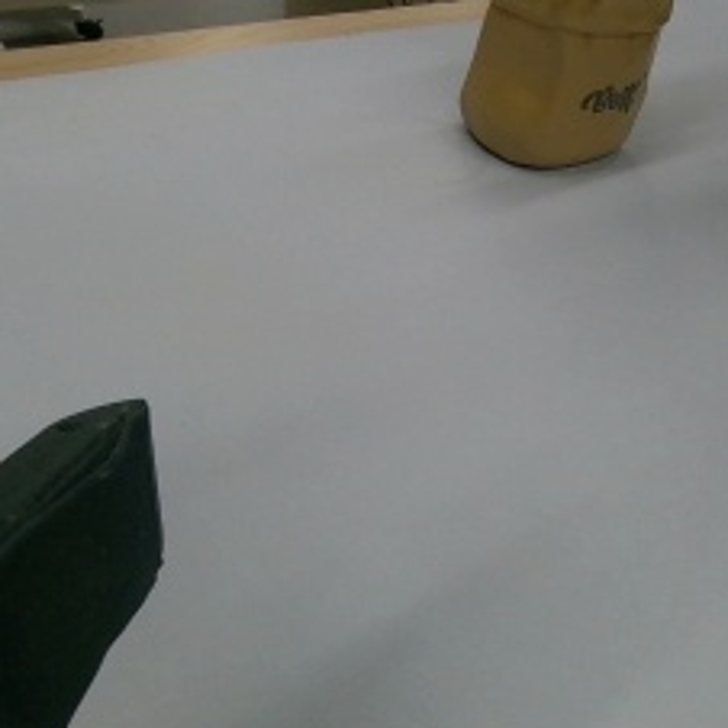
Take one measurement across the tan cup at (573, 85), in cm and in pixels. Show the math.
Physical span ~ 8.2 cm
Endpoints: (462, 85), (645, 85)
Span in pixels = 645 - 462 = 183 px
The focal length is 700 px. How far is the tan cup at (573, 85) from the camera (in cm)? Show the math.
Depth = focal length * physical span / span in pixels = 700 * 8.2 / 183 = 31.4 cm
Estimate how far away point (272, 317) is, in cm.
22.8
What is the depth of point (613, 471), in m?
0.195
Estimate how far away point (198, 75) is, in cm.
35.7
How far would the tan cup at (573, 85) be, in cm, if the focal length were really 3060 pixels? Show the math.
Depth = focal length * physical span / span in pixels = 3060 * 8.2 / 183 = 137.1 cm
